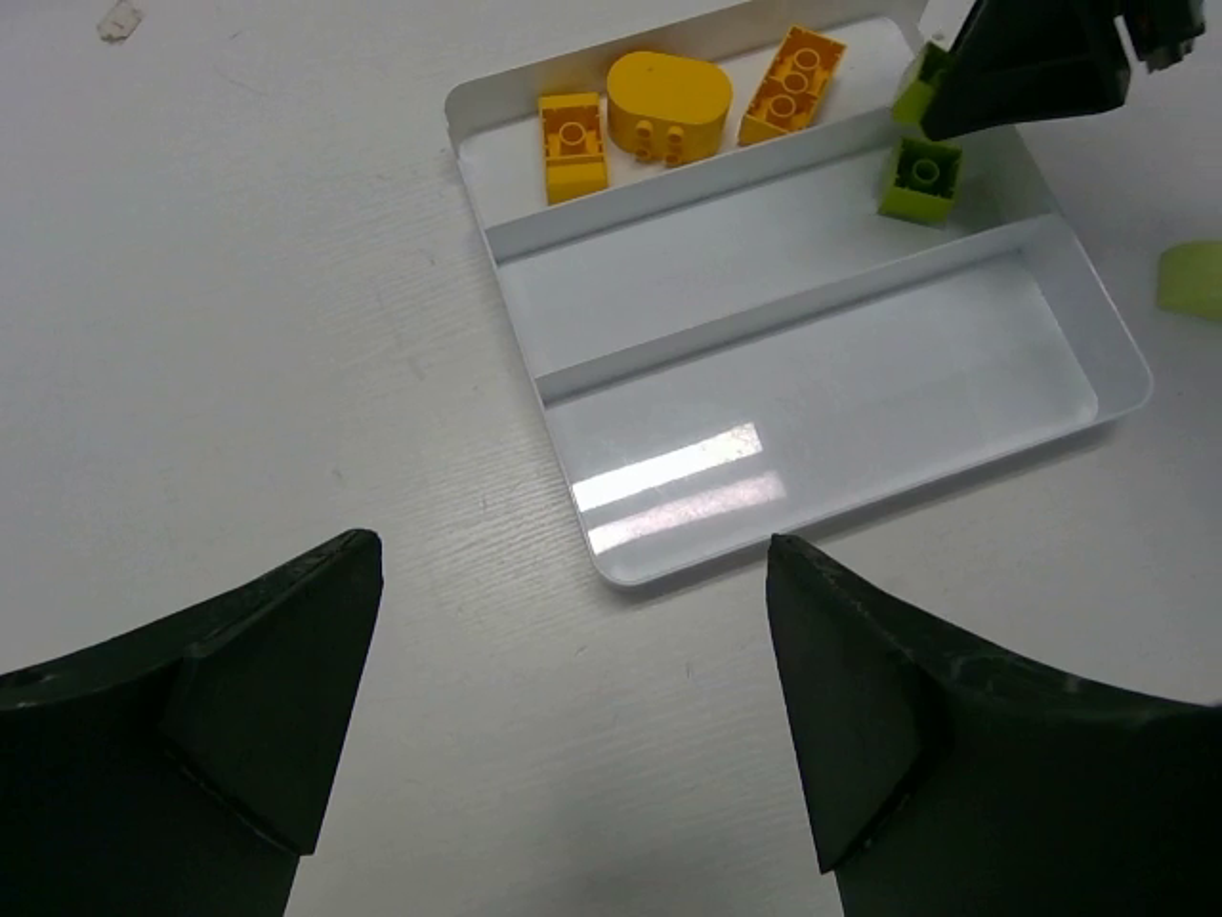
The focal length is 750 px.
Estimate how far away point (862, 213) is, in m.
0.39
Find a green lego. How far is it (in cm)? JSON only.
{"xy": [1190, 268], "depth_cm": 36.9}
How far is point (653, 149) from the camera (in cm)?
39.0
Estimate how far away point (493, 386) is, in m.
0.37
